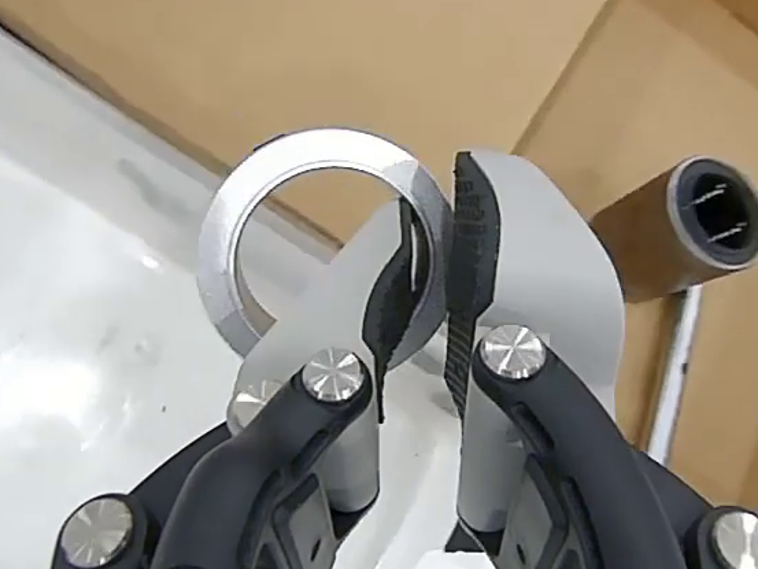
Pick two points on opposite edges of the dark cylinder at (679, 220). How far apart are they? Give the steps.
Real size ~ 4.8 cm
Endpoints: (658, 176), (707, 280)
Size in the image = sqrt((707 - 658)**2 + (280 - 176)**2) = 115 px
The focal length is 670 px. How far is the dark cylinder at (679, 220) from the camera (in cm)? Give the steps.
Distance from the camera = focal length * real size / size in the image = 670 * 4.8 / 115 = 28.0 cm
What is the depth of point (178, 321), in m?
0.266
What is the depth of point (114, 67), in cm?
23.5
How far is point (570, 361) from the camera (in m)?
0.090
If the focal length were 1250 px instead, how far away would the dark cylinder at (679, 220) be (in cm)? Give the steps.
Distance from the camera = focal length * real size / size in the image = 1250 * 4.8 / 115 = 52.2 cm
